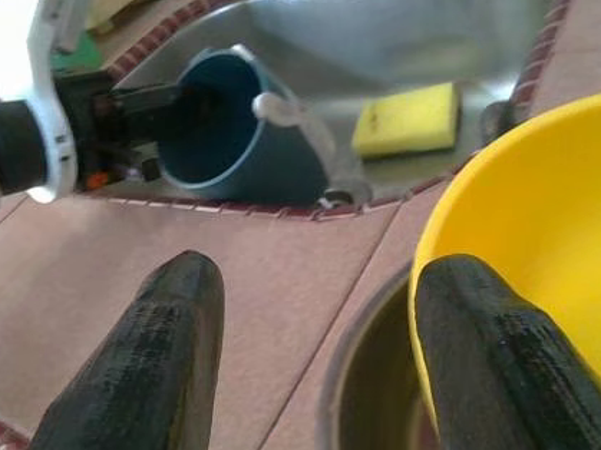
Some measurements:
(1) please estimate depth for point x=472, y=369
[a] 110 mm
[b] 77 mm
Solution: [b]
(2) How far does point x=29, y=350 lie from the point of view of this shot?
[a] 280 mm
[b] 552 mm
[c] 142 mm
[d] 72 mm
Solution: [a]
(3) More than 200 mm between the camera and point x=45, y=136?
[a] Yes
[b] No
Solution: [a]
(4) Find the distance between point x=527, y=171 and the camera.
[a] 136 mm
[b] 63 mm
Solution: [a]
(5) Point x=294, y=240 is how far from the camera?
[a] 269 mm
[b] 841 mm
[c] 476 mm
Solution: [a]
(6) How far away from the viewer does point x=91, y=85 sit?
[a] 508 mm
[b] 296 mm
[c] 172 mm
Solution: [b]
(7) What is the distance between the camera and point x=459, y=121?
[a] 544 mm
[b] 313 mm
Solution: [a]
